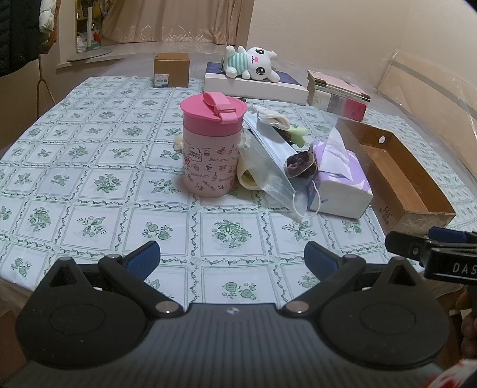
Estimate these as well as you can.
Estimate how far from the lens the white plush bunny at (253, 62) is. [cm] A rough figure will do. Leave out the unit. 63
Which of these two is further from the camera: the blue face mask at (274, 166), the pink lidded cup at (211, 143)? blue face mask
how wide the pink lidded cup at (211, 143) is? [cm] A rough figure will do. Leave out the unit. 8
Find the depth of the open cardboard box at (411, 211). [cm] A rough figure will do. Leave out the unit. 28
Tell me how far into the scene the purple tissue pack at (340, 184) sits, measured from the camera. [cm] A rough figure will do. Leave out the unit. 30
